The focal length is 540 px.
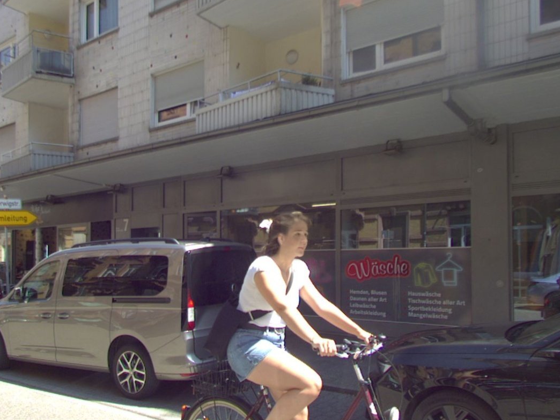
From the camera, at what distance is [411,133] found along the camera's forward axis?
9.31 metres

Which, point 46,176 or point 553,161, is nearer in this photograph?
point 553,161

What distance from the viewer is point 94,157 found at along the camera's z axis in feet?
45.3

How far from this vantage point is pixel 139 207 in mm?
13289

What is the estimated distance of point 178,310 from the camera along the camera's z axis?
5.52 m

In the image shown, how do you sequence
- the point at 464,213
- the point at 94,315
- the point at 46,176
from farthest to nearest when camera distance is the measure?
the point at 464,213 → the point at 46,176 → the point at 94,315

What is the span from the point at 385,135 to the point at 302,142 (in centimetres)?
139

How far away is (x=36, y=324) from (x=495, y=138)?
731 cm

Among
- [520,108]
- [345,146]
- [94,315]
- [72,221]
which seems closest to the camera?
[94,315]

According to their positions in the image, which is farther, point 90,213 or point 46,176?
point 90,213

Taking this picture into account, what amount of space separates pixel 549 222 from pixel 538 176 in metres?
0.66

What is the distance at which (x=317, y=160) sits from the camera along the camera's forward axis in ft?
34.8

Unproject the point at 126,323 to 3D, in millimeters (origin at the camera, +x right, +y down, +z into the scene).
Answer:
(-1723, 1241, 5784)

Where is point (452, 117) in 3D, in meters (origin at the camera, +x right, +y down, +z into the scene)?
(2.52, -1.33, 8.58)

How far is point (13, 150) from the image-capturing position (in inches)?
642

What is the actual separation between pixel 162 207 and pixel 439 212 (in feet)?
25.8

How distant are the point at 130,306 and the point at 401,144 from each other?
19.0 ft

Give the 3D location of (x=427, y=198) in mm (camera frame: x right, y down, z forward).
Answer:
(2386, -161, 9365)

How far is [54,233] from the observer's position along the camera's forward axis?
19201mm

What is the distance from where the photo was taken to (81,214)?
1447 centimetres

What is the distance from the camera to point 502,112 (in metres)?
8.35

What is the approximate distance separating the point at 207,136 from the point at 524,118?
4.92 m

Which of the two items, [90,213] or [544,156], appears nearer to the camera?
[544,156]
